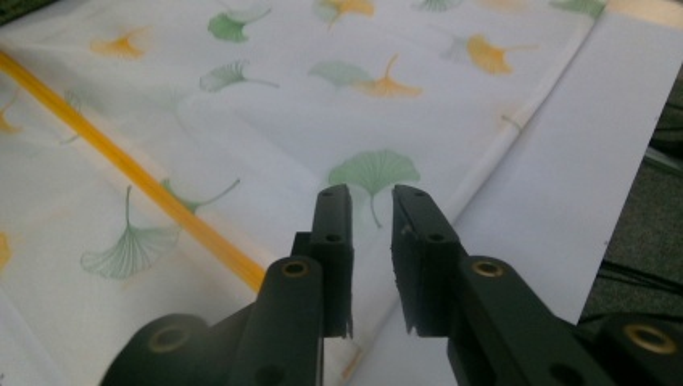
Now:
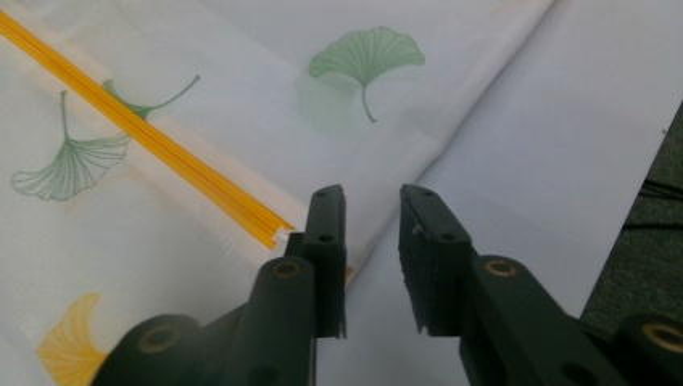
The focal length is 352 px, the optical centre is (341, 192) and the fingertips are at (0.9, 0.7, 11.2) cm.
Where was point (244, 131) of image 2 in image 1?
[274, 227]
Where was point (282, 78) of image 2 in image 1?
[306, 185]
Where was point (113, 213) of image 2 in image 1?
[163, 292]
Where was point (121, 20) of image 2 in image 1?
[180, 131]
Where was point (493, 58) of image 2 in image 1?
[474, 179]
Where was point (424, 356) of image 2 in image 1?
out of view
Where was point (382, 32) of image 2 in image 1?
[386, 154]
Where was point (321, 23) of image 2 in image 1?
[339, 142]
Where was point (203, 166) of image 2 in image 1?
[240, 255]
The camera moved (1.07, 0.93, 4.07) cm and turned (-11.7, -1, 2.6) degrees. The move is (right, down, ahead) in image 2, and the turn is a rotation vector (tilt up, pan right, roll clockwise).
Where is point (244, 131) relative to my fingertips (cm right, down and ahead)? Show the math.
Match in image 1: (274, 227)
Lens distortion: small
With the camera's turn undone = (274, 227) rotated by (11.7, 1, -2.6) degrees = (280, 158)
Disparity in x = 280 - 244 = 36 px
Pixels from centre = 280 - 341 = -61 px
Depth = (focal length * move right - pixels from centre * move ahead) / disparity = (352 * 1.07 - (-61) * 4.07) / 36 = (376.64 - (-248.27)) / 36 = 624.91 / 36 = 17.4 cm
Right of the camera = (x - centre x) * depth / focal length = (244 - 341) * 17.4 / 352 = -4.8 cm
Down from the camera = (y - centre y) * depth / focal length = (131 - 192) * 17.4 / 352 = -3.0 cm
Offset = (right, down, depth) - fingertips = (-4.8, -3.0, 17.4) - (0.9, 0.7, 11.2) = (-5.7, -3.7, 6.2) cm
Is that point where the fingertips would close? no
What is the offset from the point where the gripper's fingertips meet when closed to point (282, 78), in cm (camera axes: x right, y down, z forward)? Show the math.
Match in image 1: (306, 185)
Lens distortion: small
With the camera's turn undone = (306, 185) rotated by (11.7, 1, -2.6) degrees = (309, 113)
Disparity in y = 113 - 78 = 35 px
Pixels from centre = 113 - 192 = -79 px
Depth = (focal length * move down - pixels from centre * move ahead) / disparity = (352 * 0.93 - (-79) * 4.07) / 35 = (327.36 - (-321.53)) / 35 = 648.89 / 35 = 18.5 cm
Right of the camera = (x - centre x) * depth / focal length = (282 - 341) * 18.5 / 352 = -3.1 cm
Down from the camera = (y - centre y) * depth / focal length = (78 - 192) * 18.5 / 352 = -6.0 cm
Offset = (right, down, depth) - fingertips = (-3.1, -6.0, 18.5) - (0.9, 0.7, 11.2) = (-4.0, -6.7, 7.3) cm
Is that point where the fingertips would close? no
